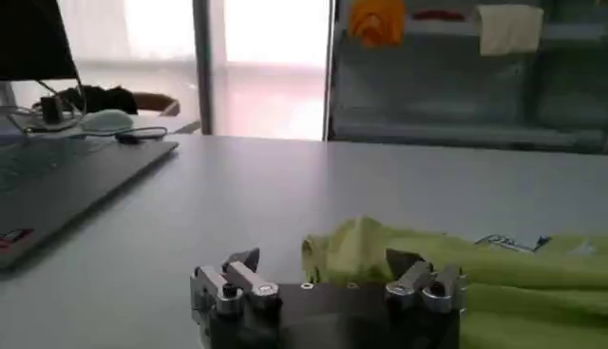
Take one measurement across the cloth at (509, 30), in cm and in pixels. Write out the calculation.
Actual size ~ 19.4 cm
Edges: (482, 30), (541, 30)
Apparent size = 541 - 482 = 59 px
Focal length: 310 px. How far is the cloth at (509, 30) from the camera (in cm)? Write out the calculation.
Depth = focal length * actual size / apparent size = 310 * 19.4 / 59 = 101.9 cm
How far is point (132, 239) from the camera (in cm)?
27.6
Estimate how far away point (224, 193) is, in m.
0.38
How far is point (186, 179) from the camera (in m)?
0.42
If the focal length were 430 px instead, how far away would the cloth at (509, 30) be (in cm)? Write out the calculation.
Depth = focal length * actual size / apparent size = 430 * 19.4 / 59 = 141.4 cm
